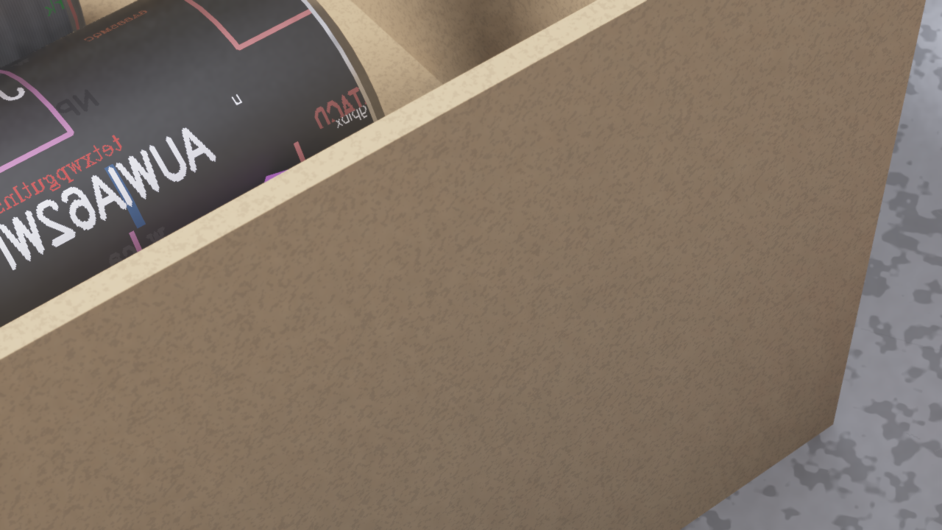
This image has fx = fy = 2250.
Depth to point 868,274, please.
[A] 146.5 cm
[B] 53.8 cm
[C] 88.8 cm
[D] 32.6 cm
[B] 53.8 cm
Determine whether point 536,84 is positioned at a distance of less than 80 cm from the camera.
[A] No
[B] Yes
[B] Yes
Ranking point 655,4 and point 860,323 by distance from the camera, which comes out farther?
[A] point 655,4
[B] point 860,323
[B] point 860,323
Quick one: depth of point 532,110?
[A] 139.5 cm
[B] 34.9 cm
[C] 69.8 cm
[B] 34.9 cm
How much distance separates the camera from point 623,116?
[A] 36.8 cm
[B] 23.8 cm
[A] 36.8 cm
